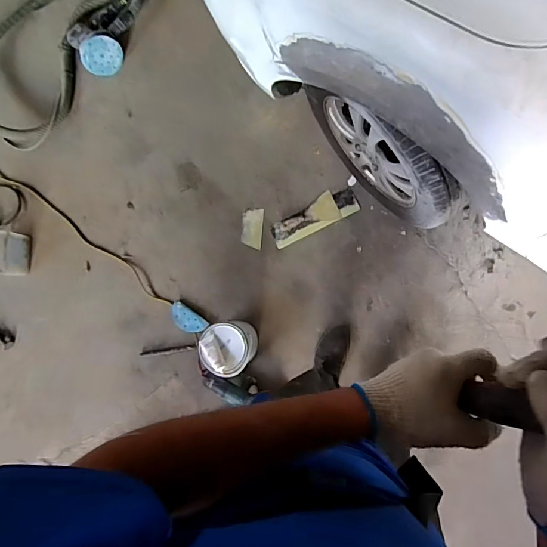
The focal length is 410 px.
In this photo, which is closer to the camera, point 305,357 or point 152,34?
point 305,357

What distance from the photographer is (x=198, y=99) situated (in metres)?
1.530

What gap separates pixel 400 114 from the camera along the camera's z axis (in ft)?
2.438

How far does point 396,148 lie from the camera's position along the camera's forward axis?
34.97 inches

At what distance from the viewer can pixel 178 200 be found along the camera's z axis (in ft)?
4.831

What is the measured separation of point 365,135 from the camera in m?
1.024

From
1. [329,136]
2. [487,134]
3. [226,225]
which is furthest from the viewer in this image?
[226,225]

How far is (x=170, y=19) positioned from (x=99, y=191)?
69.6 cm

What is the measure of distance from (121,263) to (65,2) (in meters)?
1.024

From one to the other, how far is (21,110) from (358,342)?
1463mm

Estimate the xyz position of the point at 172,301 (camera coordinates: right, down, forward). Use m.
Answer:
(-0.333, 0.096, 1.438)

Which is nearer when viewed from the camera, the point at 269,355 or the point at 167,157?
the point at 269,355

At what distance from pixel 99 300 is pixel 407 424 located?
1352 mm

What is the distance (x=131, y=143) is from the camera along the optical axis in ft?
5.018

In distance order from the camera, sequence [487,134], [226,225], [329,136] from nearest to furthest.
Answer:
[487,134]
[329,136]
[226,225]

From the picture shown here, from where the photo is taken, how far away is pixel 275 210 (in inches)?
55.75

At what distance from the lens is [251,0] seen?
806 mm

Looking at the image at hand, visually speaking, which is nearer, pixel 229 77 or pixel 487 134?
pixel 487 134

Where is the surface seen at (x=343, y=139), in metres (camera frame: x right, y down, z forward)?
(0.220, -0.405, 1.219)

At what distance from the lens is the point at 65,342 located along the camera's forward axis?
1.510 m

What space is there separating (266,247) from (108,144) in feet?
2.291

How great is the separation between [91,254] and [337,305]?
87.8cm

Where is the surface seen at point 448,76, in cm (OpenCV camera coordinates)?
(27.6, -30.7, 61.2)
